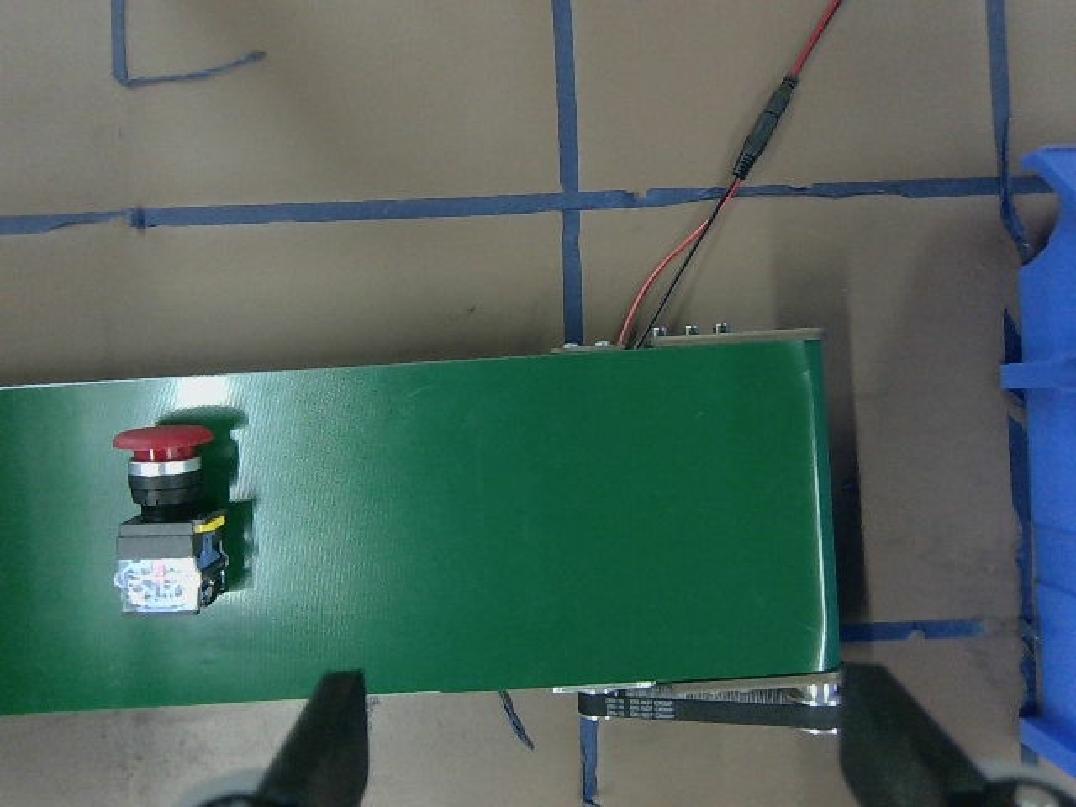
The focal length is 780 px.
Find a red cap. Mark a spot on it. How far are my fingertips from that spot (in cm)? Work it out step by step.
Where the fingertips would meet: pixel (598, 685), depth ≈ 16.0 cm
Red cap: pixel (158, 444), depth ≈ 33.9 cm
Forward = object depth − fingertip depth = 33.9 − 16.0 = 17.9 cm
Right of the fingertips ≈ -17.8 cm
Down from the fingertips ≈ -4.0 cm
Total distance = √(forward² + right² + down²) = √(17.9² + (-17.8)² + (-4.0)²) = 25.6 cm
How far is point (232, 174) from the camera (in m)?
0.426
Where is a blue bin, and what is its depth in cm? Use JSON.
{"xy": [1044, 374], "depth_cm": 37.9}
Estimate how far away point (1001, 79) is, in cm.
42.3
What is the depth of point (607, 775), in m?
0.425
